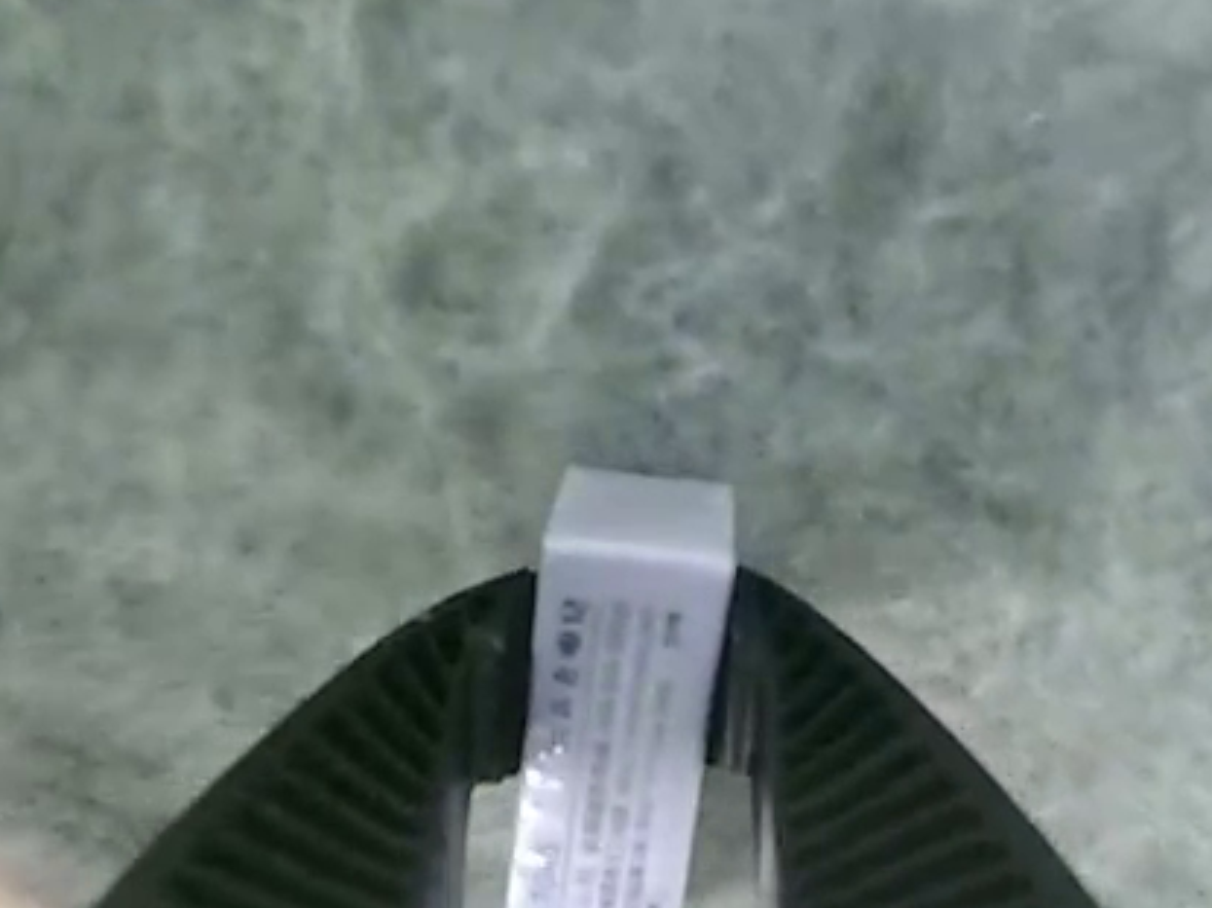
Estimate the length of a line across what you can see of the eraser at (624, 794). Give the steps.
True size ≈ 1.6 cm
Edges: (520, 783), (700, 802)
Size in pixels = √((700 − 520)² + (802 − 783)²) = 181 px
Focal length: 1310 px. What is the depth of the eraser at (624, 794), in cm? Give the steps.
Distance = focal length × true size ÷ size in pixels = 1310 × 1.6 ÷ 181 = 11.6 cm
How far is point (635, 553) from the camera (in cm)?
11.2
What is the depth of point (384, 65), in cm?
11.1
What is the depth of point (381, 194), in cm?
11.5
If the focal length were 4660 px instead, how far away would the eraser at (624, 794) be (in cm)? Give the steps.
Distance = focal length × true size ÷ size in pixels = 4660 × 1.6 ÷ 181 = 41.2 cm
